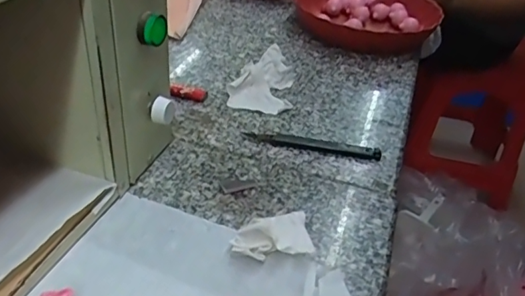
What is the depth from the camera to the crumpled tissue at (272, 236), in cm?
43.6
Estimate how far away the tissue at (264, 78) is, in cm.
67.5
